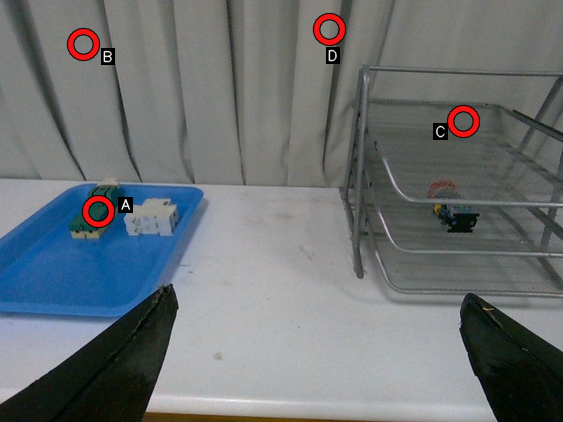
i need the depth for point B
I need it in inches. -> 23.4 in
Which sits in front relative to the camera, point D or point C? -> Point D
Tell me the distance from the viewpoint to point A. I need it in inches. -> 23.5 in
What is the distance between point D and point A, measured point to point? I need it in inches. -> 19.2 in
